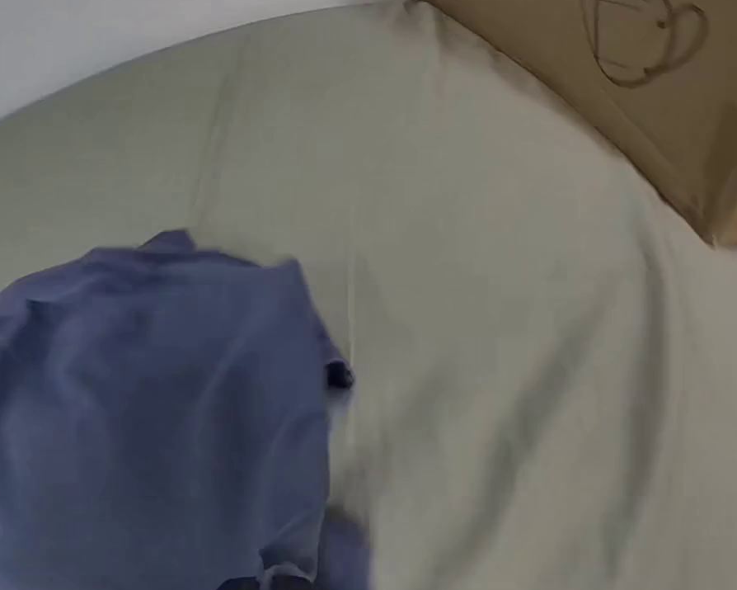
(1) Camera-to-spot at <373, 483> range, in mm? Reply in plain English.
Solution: From the lens, the spot at <373, 483> is about 188mm away.
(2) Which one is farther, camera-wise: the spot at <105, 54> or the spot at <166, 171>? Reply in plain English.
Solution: Of the two, the spot at <105, 54> and the spot at <166, 171>, the farther is the spot at <105, 54>.
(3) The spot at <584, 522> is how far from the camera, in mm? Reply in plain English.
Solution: The spot at <584, 522> has a depth from the camera of 175mm.
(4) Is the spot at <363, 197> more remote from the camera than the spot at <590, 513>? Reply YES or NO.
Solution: YES.
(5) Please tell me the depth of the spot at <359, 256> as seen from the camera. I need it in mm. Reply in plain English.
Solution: Relative to the camera, the spot at <359, 256> sits at a depth of 274mm.
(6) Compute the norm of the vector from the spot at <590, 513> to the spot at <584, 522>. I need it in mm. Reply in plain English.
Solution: The actual distance between the spot at <590, 513> and the spot at <584, 522> is close to 5mm.
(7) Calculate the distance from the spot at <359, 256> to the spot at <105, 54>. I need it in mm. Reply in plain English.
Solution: From the spot at <359, 256> to the spot at <105, 54> it is 585mm.
